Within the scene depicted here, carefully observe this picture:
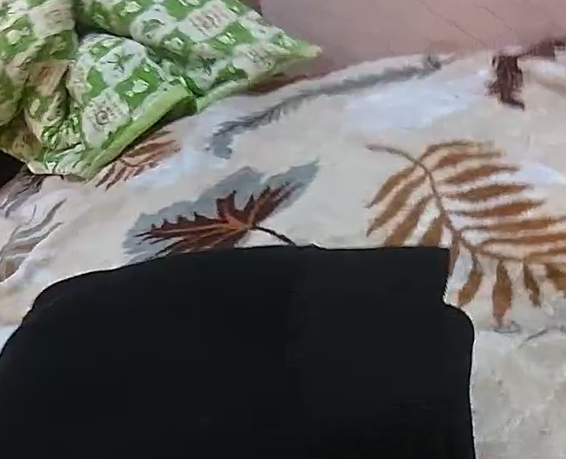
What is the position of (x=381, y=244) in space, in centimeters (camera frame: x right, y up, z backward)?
(5.1, -0.7, -26.3)

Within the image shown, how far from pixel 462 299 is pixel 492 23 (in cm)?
37.3

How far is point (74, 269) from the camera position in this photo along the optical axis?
0.370 m

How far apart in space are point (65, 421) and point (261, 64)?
38.6cm

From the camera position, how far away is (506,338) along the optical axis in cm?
18.6

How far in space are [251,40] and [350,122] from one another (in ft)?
0.565

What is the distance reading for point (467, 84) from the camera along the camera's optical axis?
0.379m

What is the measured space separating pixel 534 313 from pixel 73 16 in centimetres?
54.3

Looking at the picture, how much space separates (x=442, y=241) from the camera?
0.248 metres

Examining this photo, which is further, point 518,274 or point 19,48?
point 19,48

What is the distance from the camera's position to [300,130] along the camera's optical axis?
40.2 centimetres

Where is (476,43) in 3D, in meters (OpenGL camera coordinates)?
(0.186, 0.201, -0.477)

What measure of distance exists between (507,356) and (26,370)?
204 mm

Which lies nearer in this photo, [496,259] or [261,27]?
[496,259]

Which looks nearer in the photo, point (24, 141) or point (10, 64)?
point (10, 64)

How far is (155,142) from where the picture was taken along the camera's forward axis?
19.62 inches

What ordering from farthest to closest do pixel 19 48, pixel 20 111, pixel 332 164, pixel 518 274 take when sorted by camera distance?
pixel 20 111, pixel 19 48, pixel 332 164, pixel 518 274

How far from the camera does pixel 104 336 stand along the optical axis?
7.69 inches

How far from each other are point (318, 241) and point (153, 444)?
0.159 m

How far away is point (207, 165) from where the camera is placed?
40.8cm

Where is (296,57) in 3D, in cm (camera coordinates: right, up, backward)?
(0.8, 16.9, -48.0)

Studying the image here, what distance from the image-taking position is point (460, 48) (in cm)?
48.5

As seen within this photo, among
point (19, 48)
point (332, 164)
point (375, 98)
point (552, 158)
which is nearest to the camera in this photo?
point (552, 158)
